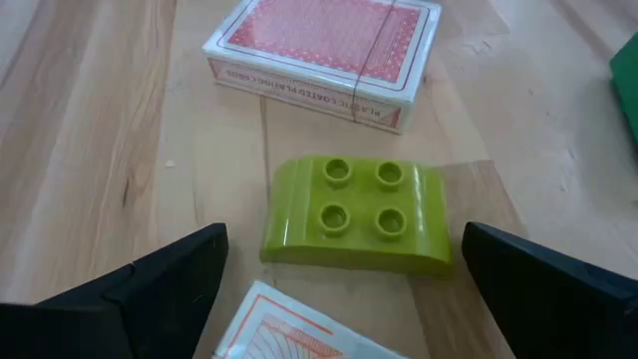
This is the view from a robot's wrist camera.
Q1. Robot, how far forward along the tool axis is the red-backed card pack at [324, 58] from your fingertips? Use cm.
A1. 4.8 cm.

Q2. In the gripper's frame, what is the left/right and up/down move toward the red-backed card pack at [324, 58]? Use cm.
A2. Left 0.9 cm / up 5.8 cm.

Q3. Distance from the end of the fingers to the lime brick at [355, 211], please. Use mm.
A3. 16 mm.

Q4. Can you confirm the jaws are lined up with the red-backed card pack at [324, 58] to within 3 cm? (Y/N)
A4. N.

